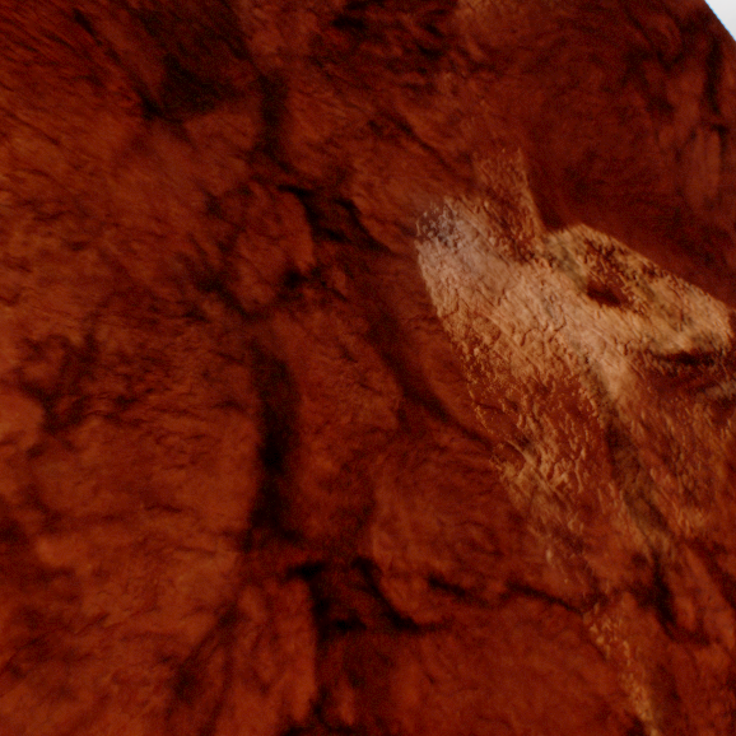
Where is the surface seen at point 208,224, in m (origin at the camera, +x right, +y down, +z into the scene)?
(-0.95, -0.85, 2.36)

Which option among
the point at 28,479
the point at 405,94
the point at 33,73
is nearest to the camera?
the point at 28,479

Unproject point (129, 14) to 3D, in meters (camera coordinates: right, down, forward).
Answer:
(-1.52, -2.24, 2.51)

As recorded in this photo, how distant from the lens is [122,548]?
64.9 inches

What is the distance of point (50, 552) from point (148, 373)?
781 mm

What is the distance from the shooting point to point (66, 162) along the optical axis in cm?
196

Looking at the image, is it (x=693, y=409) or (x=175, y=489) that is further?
(x=693, y=409)

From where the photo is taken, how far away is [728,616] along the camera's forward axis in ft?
9.40

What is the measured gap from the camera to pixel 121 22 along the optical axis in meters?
2.46

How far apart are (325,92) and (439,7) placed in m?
1.74

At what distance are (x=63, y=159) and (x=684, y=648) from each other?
180 inches

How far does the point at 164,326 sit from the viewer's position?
77.7 inches

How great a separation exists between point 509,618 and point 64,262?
3114 millimetres

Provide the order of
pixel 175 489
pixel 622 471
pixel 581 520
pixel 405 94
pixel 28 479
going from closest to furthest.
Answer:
pixel 28 479
pixel 175 489
pixel 581 520
pixel 622 471
pixel 405 94

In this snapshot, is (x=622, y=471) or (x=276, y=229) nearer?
(x=276, y=229)

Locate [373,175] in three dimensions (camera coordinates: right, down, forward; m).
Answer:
(0.04, -1.54, 3.22)

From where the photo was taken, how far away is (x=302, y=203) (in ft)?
9.48

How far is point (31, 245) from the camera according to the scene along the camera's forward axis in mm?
1743

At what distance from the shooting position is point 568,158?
13.4 ft

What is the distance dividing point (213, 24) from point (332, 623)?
4.09 metres

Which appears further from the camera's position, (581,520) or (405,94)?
(405,94)

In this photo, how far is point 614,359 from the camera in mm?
3137

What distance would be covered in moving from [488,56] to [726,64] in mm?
3162
